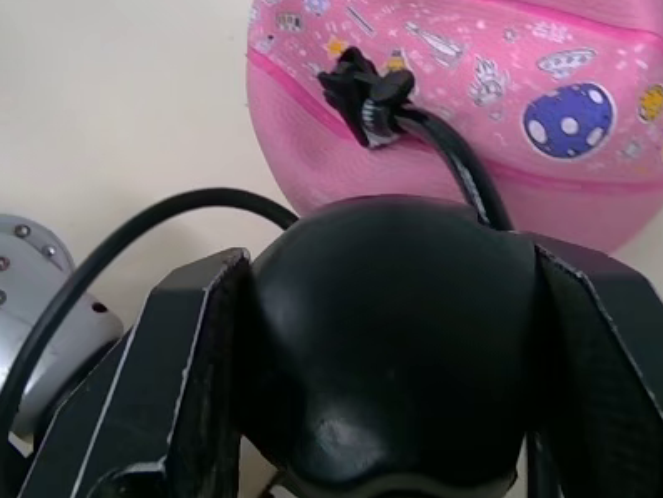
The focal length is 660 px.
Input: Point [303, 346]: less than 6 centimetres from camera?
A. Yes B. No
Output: B
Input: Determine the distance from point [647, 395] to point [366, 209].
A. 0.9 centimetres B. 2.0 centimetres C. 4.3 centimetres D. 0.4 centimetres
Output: C
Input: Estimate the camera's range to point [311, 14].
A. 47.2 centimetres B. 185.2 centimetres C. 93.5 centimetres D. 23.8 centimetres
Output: D
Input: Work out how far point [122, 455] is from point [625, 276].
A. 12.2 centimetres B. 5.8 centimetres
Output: B
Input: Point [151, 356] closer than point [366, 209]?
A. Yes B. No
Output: A
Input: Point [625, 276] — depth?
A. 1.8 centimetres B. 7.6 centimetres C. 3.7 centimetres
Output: B
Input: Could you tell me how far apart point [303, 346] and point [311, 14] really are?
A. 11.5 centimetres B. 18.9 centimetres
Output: B
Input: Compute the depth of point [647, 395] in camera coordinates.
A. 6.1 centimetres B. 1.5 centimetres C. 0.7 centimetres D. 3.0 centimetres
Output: A
